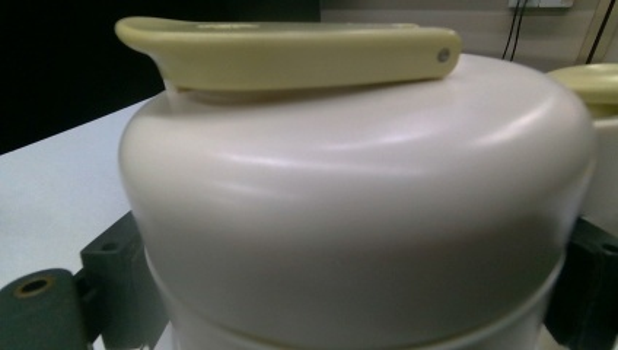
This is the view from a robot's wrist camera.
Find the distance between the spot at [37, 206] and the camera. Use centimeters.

24.5

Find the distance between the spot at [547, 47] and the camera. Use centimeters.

105.4

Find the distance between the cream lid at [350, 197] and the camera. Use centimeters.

4.5

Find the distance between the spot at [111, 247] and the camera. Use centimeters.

6.2

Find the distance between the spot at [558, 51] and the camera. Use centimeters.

104.3

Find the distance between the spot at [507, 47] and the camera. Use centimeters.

110.8

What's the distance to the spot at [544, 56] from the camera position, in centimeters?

107.1

